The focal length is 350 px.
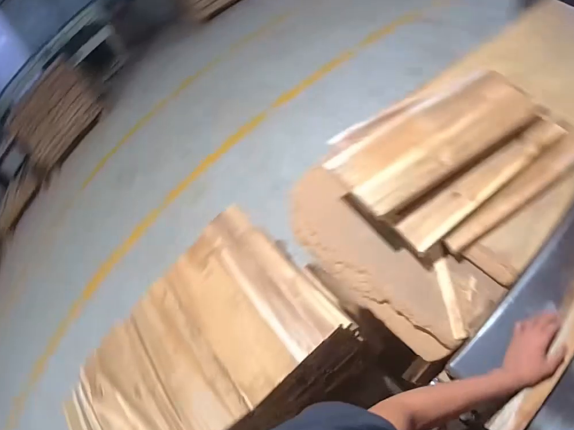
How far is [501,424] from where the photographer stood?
451mm

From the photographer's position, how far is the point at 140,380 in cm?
88.9

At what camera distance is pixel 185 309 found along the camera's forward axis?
38.83 inches

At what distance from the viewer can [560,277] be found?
0.545 meters

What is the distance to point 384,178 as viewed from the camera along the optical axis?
0.718 meters

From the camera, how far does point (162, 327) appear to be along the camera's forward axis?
0.989 meters

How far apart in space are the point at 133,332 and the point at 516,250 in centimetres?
110.5

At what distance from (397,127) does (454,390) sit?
0.603 metres

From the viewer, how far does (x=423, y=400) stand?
401 millimetres

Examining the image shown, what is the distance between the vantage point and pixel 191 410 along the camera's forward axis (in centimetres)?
79.7

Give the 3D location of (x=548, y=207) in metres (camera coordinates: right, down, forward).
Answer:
(0.589, -0.036, 0.647)

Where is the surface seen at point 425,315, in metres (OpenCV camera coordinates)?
(0.279, 0.205, 0.659)

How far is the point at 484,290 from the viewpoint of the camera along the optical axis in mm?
628

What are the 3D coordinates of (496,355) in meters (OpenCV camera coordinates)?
(0.379, 0.258, 0.527)
